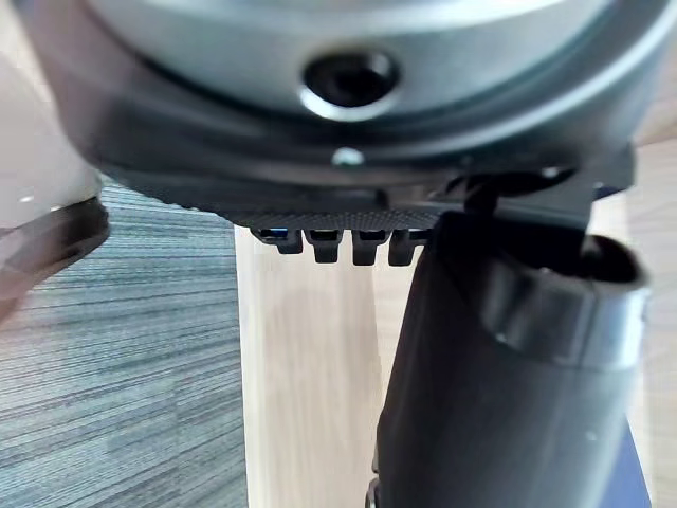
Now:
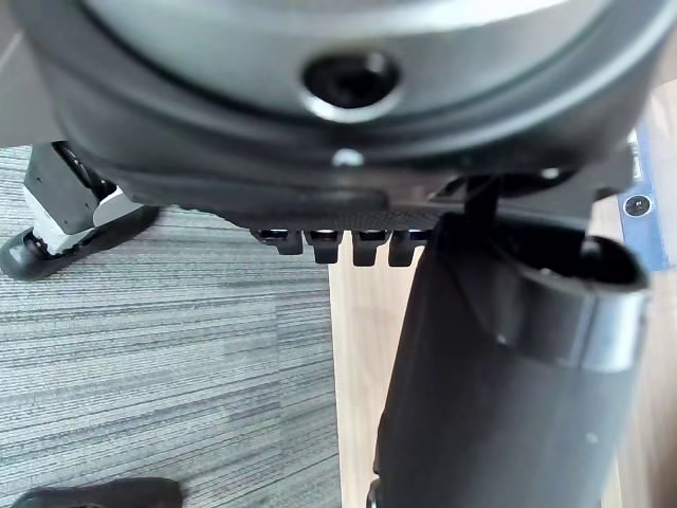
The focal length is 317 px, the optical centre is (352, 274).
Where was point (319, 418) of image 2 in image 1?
[230, 492]
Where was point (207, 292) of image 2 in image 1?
[83, 384]
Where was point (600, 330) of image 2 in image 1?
moved
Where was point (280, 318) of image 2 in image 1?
[181, 394]
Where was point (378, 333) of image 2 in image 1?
[293, 395]
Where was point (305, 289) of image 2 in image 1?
[211, 356]
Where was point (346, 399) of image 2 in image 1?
[259, 467]
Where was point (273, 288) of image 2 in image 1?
[171, 362]
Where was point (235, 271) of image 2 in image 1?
[120, 352]
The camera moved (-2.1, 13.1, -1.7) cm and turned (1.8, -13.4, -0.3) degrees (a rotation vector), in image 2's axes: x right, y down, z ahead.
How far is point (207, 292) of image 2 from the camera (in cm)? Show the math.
In image 1: (83, 384)
Lens distortion: small
Corrected for the turn = (83, 384) rotated by (-1.8, 13.4, 0.3) degrees = (189, 377)
Shift in y = 377 − 292 = 85 px
Pixels from centre = 377 − 274 = 103 px
Depth = (focal length × move down − pixels from centre × move ahead) ÷ shift = (317 × 13.1 − 103 × (-1.7)) ÷ 85 = (4152.7 − (-175.1)) ÷ 85 = 4327.8 ÷ 85 = 50.9 cm
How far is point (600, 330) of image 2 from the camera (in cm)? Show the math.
In image 1: it moved, so can't triangulate
Estimated depth ≈ 4.1 cm
